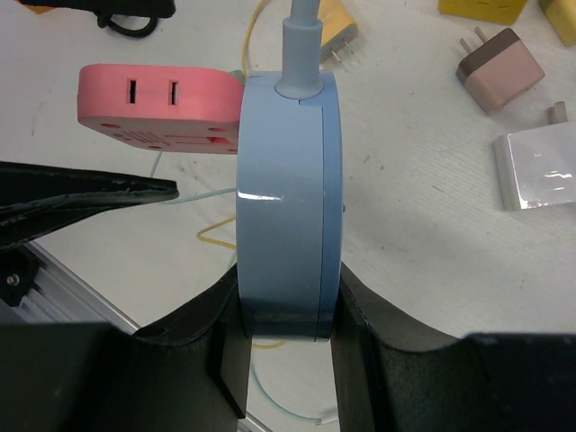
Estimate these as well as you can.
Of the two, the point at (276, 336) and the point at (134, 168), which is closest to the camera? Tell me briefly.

The point at (276, 336), by the look of it.

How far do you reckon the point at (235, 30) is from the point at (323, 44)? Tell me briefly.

I'd say 10.5 cm.

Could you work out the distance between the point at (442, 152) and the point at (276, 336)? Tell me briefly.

About 23.5 cm apart.

